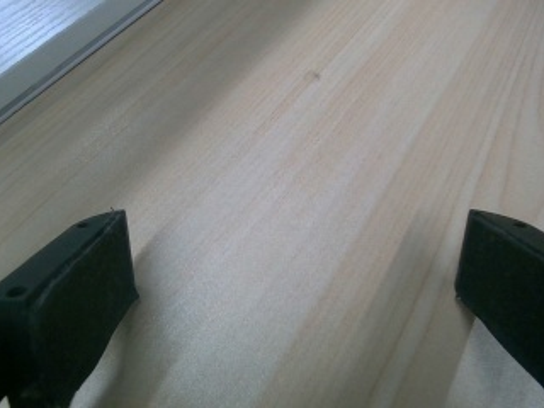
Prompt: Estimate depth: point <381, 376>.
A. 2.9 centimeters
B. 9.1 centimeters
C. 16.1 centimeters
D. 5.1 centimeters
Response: B

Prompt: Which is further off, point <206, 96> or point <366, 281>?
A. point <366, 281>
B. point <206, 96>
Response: B

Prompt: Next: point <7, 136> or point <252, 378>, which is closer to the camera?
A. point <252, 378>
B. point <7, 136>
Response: A

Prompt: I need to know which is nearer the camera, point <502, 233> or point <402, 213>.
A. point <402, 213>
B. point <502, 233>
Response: B

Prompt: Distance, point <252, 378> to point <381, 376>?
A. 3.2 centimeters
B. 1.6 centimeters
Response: A

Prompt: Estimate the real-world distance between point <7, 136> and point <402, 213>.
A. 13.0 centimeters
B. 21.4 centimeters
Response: A

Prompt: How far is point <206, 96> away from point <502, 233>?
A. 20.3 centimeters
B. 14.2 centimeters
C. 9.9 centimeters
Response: C

